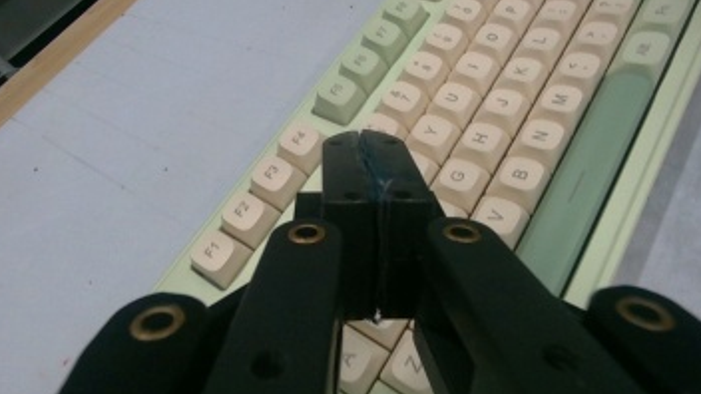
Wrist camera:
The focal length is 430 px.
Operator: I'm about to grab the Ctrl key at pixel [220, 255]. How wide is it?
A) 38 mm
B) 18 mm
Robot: B
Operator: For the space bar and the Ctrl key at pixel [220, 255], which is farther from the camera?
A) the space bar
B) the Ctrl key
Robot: B
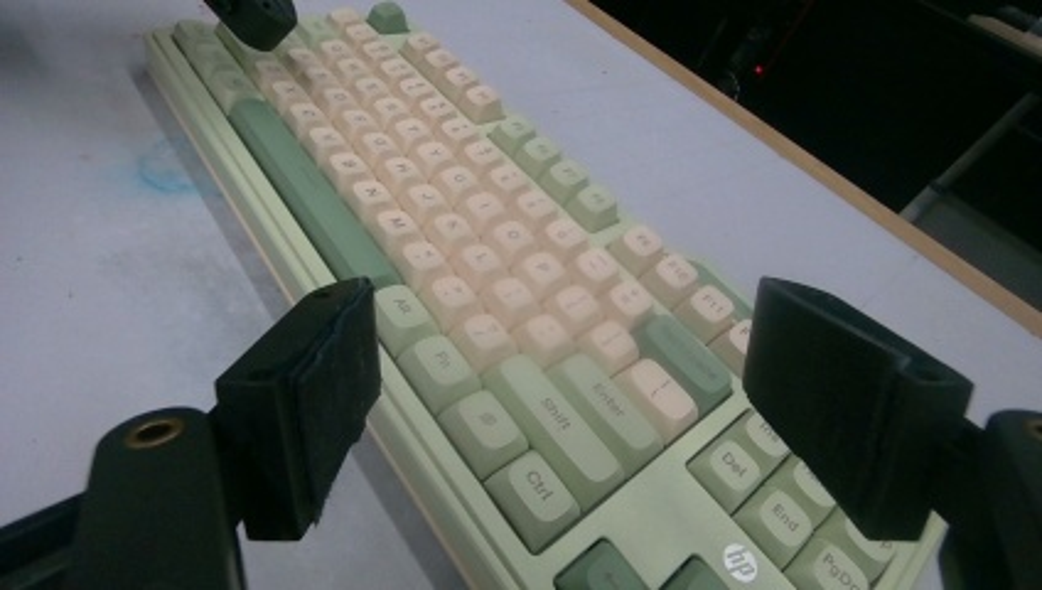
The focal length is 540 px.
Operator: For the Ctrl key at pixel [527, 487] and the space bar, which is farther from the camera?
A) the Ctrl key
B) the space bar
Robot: B
